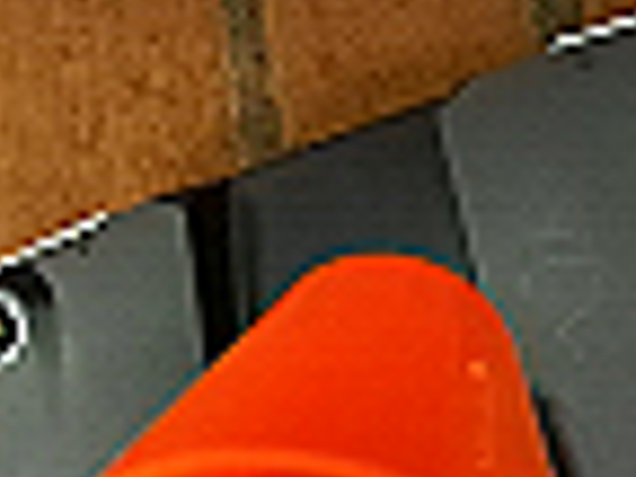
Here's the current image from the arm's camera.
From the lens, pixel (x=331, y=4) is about 80.9 cm away.
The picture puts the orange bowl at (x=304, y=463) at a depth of 9.6 cm.
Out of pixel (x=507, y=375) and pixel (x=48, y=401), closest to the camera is pixel (x=507, y=375).
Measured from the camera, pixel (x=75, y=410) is 58.5 cm away.
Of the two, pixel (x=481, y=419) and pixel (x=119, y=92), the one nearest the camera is pixel (x=481, y=419).
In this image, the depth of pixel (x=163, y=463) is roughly 10.0 cm.
